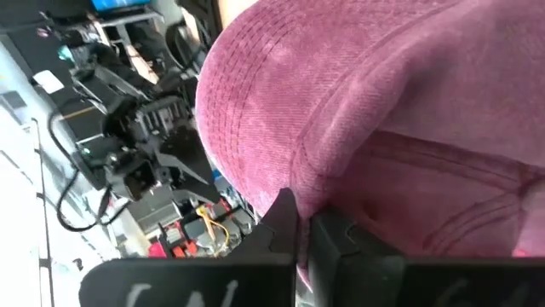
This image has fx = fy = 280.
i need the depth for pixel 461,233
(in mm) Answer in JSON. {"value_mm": 111}
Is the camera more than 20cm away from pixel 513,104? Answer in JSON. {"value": false}
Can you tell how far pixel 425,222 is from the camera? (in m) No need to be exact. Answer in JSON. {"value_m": 0.12}
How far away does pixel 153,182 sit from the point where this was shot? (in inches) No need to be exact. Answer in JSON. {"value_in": 15}
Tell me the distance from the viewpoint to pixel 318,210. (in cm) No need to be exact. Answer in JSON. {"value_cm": 9}
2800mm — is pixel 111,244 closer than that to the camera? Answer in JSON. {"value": false}
